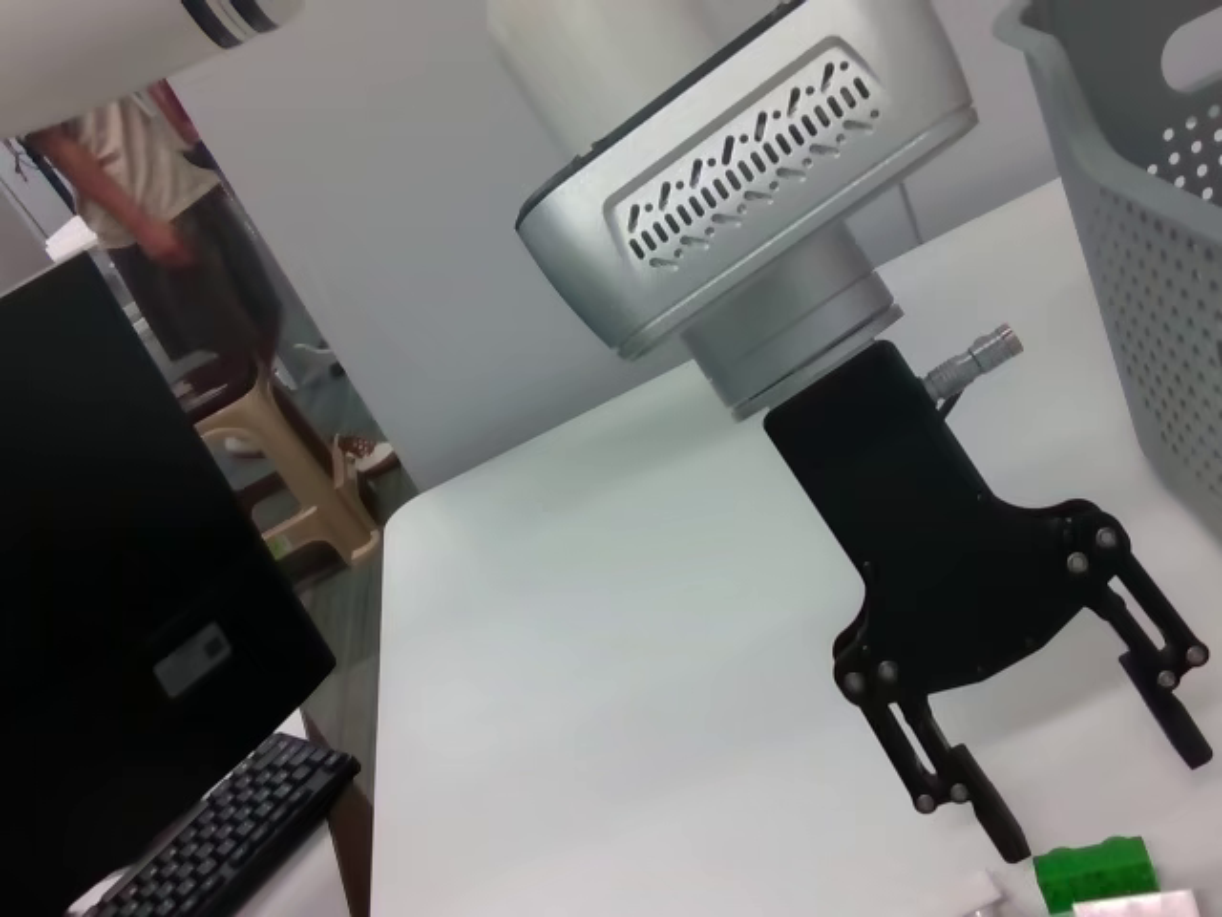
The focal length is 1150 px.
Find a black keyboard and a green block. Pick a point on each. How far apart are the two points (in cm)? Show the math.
Black keyboard: pixel (273, 801), depth ≈ 87.5 cm
Green block: pixel (1110, 870), depth ≈ 33.2 cm
Difference in the image plane ≈ 42.3 cm
Depth difference = 87.5 − 33.2 = 54.3 cm
Straight-line distance = √(difference in the image plane² + depth difference²) = √(42.3² + 54.3²) = 68.8 cm
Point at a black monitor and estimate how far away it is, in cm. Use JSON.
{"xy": [159, 644], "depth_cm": 75.5}
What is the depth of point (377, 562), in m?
2.316
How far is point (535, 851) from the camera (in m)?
0.452
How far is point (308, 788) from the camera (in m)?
0.876
